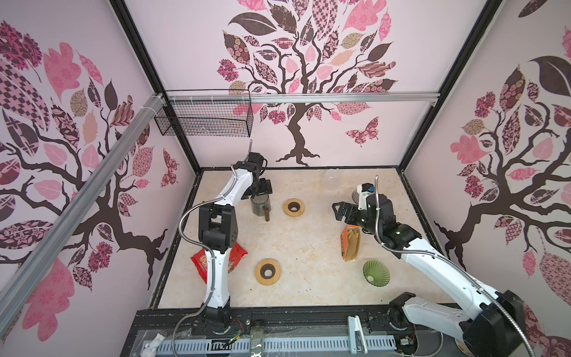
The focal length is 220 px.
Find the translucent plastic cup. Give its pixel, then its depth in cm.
(332, 178), 115.3 cm
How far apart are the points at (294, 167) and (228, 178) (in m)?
0.379
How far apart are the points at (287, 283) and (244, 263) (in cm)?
19.3
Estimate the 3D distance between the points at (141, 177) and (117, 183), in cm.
12.4
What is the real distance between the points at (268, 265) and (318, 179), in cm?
54.0
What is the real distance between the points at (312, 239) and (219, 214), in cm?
48.3
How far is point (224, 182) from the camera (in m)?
1.169
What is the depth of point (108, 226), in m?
0.666
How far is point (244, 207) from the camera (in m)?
1.051
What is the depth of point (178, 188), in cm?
106.6
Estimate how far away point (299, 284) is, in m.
0.836
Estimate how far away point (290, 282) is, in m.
0.842
